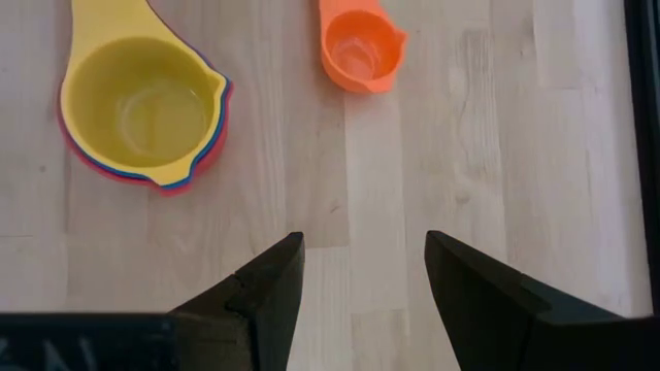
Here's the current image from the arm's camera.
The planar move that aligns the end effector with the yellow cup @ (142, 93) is 13.5 centimetres left and 3.7 centimetres up.
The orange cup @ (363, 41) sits 20.2 centimetres from the gripper's fingertips.
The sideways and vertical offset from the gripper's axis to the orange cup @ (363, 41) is 1.4 centimetres right and 7.1 centimetres up.
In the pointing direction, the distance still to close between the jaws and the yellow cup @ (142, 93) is 13.1 centimetres.
